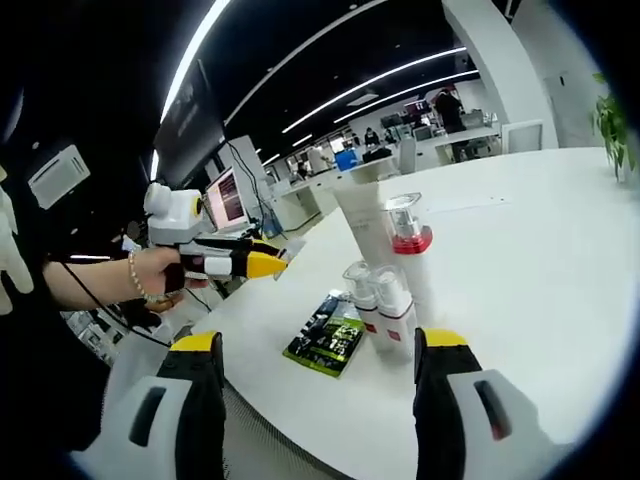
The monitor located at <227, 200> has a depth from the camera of 80.7 centimeters.
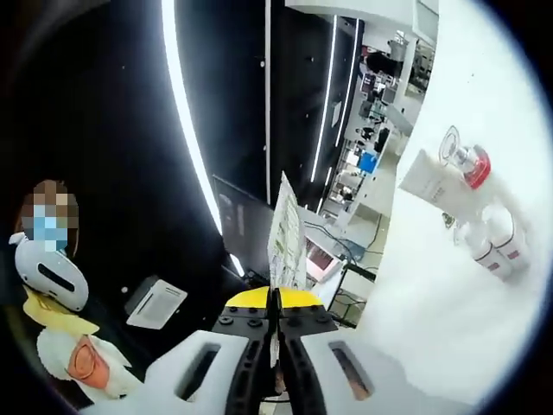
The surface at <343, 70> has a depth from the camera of 422.2 centimeters.
